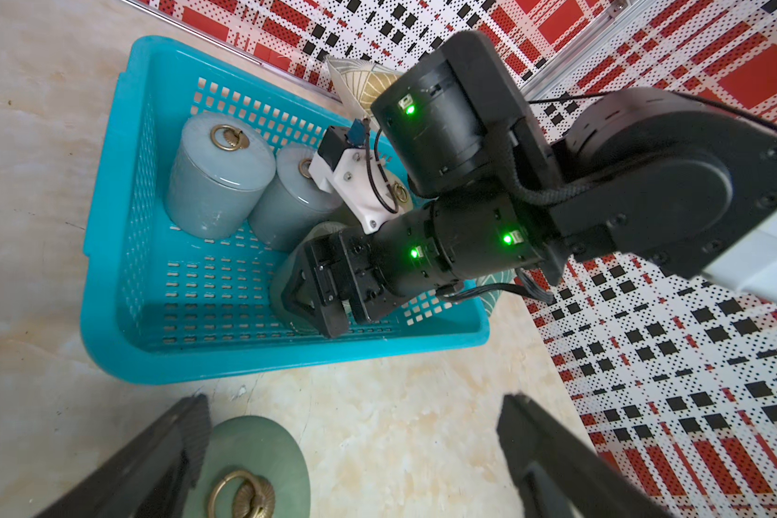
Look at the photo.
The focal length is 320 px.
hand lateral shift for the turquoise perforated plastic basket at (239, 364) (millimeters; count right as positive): -63
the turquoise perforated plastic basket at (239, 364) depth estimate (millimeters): 175
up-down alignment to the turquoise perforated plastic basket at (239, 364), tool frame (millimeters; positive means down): 52
